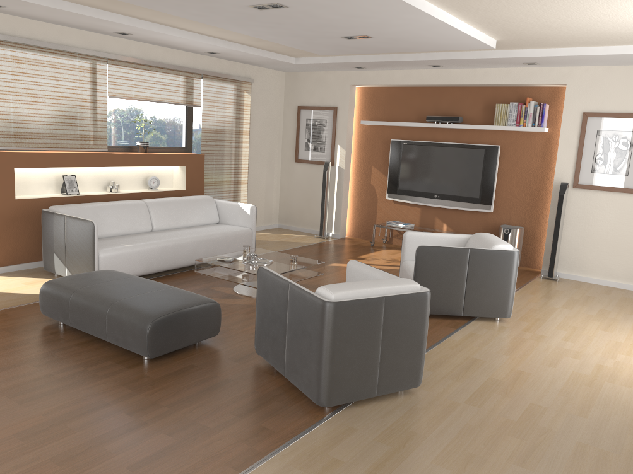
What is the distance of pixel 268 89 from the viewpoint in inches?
341

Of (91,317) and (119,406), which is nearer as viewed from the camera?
(119,406)

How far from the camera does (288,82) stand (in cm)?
890

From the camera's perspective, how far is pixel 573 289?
20.8 ft

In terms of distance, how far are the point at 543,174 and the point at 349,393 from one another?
5.05 meters

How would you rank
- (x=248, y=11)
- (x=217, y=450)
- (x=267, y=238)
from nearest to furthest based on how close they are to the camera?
(x=217, y=450) → (x=248, y=11) → (x=267, y=238)

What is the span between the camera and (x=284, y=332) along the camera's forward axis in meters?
3.42

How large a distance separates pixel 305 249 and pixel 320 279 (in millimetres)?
1580

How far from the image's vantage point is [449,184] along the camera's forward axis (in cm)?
773

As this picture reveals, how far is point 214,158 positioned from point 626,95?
5197mm

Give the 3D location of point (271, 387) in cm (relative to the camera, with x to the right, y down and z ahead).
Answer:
(-27, 92, 342)

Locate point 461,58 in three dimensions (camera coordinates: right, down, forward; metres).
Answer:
(1.67, -2.07, 6.48)

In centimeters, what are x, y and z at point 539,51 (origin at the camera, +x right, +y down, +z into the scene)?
(239, -199, 599)

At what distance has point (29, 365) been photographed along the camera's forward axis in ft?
11.6

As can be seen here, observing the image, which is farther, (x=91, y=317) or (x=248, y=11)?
(x=248, y=11)

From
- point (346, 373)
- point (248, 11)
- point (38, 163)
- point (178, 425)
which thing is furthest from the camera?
point (38, 163)

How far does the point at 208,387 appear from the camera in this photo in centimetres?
337

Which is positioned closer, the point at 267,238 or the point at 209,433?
the point at 209,433

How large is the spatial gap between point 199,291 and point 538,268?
4.43m

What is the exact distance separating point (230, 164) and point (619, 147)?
16.5 ft

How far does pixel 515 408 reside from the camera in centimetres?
333

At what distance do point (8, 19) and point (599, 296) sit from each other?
668 centimetres

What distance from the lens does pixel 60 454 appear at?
2.61 meters
